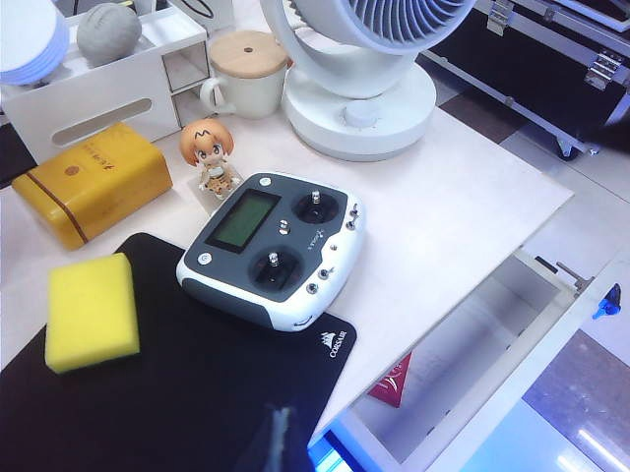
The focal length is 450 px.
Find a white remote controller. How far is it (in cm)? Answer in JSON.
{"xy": [271, 247], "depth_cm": 43.4}
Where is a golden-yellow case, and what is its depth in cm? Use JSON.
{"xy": [94, 182], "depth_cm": 46.5}
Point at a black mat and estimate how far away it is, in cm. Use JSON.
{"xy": [186, 394], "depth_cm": 39.5}
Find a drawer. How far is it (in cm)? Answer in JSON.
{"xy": [491, 339], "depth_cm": 62.3}
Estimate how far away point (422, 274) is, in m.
0.488
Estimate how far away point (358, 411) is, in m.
0.554
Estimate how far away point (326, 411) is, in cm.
39.5
